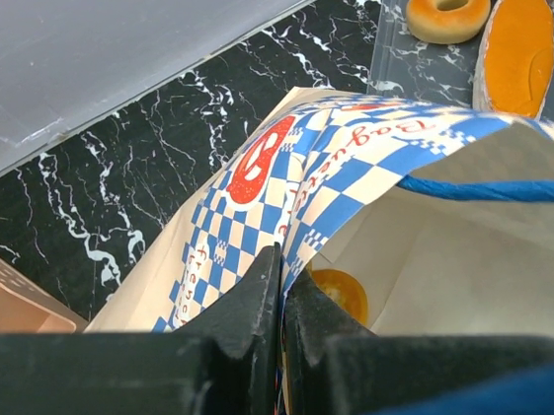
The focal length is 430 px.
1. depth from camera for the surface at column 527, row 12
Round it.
Around 47 centimetres.
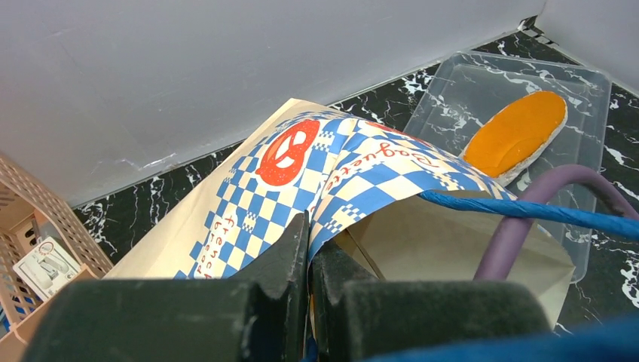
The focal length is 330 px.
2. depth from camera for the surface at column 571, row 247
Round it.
Around 37 centimetres.
